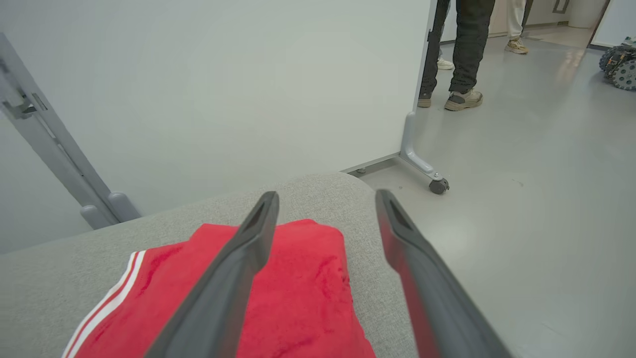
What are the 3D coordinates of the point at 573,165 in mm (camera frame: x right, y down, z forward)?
(975, -45, 894)

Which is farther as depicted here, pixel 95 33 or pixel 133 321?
pixel 95 33

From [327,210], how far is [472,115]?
124.2 centimetres

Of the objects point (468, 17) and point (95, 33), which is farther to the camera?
point (468, 17)

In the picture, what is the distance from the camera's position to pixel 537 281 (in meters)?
0.59

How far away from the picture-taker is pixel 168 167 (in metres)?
0.60

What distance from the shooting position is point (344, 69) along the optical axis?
0.65 m

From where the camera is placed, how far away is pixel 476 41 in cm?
115.4

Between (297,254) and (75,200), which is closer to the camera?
(297,254)

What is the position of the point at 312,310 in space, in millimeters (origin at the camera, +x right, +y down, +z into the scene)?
(-4, 97, 178)

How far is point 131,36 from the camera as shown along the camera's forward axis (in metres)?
0.45

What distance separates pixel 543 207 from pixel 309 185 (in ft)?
2.70

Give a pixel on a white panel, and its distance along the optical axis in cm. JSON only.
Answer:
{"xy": [248, 99], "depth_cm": 59.3}

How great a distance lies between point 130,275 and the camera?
210 millimetres

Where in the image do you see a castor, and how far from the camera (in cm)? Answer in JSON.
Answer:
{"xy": [438, 185], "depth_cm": 82.0}

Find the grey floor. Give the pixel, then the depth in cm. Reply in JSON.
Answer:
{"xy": [521, 224], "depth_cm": 71.6}

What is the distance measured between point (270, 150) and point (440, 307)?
0.66 m

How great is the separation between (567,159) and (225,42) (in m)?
1.27

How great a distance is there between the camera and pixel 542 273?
599 mm

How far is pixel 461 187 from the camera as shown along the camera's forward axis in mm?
847
